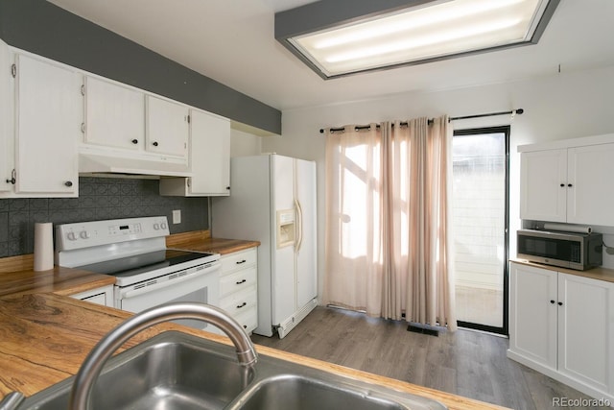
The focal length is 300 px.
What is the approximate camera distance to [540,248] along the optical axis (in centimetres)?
246

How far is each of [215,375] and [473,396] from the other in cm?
211

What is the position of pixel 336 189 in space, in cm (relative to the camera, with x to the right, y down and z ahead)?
(35, -19, 358)

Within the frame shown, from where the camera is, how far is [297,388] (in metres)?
0.76

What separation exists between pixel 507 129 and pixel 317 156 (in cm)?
205

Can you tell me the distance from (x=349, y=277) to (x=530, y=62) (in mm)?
2677

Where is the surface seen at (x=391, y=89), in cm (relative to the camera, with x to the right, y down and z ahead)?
(91, -124, 319)

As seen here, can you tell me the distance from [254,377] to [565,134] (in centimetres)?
331

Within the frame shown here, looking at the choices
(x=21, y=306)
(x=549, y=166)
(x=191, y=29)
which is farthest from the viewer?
(x=549, y=166)

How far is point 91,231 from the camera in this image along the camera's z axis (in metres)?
2.09

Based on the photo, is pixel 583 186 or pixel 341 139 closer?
pixel 583 186

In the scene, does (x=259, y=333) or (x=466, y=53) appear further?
(x=259, y=333)

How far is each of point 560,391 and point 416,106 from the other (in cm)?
275

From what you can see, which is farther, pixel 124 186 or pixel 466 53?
pixel 124 186

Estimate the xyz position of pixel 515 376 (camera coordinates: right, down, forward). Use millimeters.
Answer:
(1642, 1351, 2334)

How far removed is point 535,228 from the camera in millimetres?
2729

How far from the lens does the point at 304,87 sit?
313 centimetres

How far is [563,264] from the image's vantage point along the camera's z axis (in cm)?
231

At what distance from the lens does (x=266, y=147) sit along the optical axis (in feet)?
13.4

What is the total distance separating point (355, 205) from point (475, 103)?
1.62 metres

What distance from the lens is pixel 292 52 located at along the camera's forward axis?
206cm

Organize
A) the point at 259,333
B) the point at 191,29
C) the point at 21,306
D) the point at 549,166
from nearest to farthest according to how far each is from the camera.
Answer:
the point at 21,306, the point at 191,29, the point at 549,166, the point at 259,333

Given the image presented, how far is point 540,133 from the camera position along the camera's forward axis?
277 centimetres
